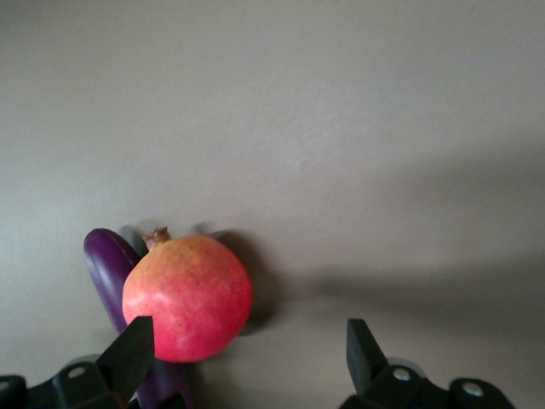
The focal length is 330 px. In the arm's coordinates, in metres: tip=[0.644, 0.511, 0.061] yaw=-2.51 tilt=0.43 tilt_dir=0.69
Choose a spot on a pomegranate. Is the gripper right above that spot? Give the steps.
Pomegranate: at (186, 298)
Where the gripper would land: (296, 283)
Gap right in the image: about -0.041 m
Gap up in the image: about 0.007 m (measured in the arm's xy plane; from this camera angle, the point appears below the landing spot)
Image right, in the arm's axes = (cos(yaw), sin(yaw)) = (cos(-2.51), sin(-2.51)) = (-0.807, -0.590)
Image up, in the arm's axes = (-sin(yaw), cos(yaw)) = (0.590, -0.807)
Move = gap right * image right + gap up * image up = -0.041 * (-0.807, -0.590) + 0.007 * (0.590, -0.807) = (0.037, 0.019) m
New position = tip + move = (0.644, 0.511) + (0.037, 0.019) = (0.681, 0.530) m
Distance to move = sqrt(0.037^2 + 0.019^2) = 0.042 m
Lined up (within 0.02 m)? 0.042 >= 0.02, so no
